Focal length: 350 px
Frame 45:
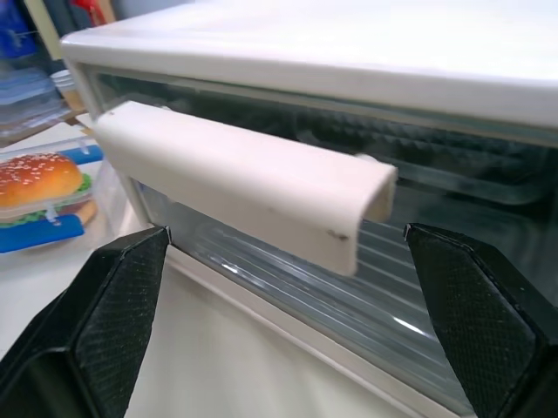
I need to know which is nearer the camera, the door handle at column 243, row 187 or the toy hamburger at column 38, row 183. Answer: the door handle
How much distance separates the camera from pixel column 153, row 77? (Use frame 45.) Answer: around 16.8 centimetres
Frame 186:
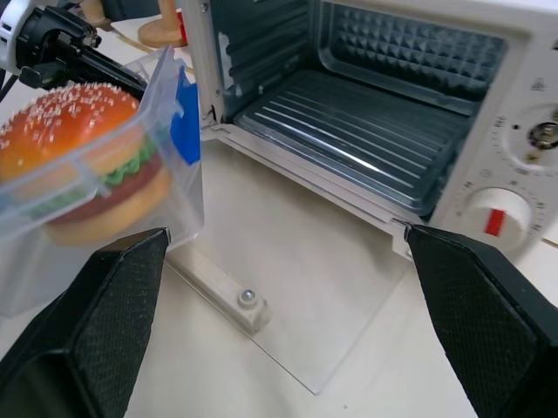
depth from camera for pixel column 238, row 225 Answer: around 31.0 centimetres
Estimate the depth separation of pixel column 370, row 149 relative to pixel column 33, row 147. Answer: around 15.6 centimetres
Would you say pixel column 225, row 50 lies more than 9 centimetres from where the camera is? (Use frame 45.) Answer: yes
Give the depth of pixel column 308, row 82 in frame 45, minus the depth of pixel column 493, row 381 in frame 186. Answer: 5.1 centimetres
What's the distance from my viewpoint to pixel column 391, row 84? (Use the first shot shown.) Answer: around 9.7 centimetres
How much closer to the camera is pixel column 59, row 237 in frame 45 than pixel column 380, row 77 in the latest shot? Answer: 11.3 centimetres
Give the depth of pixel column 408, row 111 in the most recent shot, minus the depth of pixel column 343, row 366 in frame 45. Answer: 19.0 centimetres
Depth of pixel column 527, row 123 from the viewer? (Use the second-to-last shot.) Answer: around 8.3 centimetres
